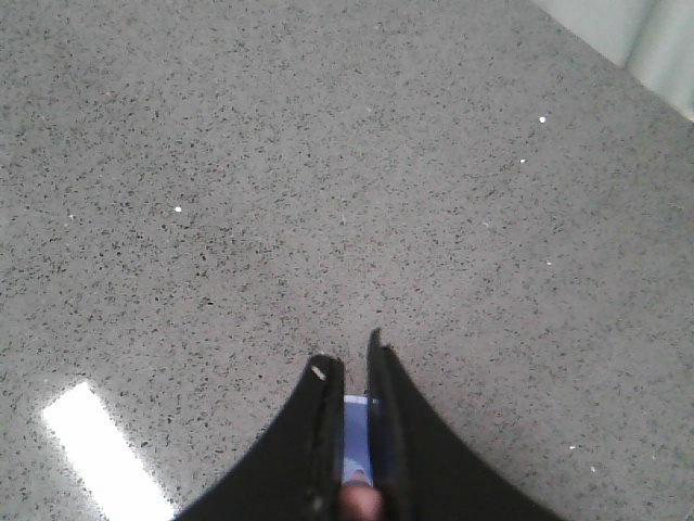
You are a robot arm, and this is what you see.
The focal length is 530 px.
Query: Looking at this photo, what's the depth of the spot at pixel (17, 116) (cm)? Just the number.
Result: 40.3
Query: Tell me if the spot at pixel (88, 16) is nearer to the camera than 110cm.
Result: Yes
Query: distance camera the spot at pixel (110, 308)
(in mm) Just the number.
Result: 344
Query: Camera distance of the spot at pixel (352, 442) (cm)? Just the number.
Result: 25.9
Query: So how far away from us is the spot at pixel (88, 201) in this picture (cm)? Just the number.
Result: 37.7
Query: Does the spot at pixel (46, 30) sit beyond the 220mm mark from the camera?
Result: Yes
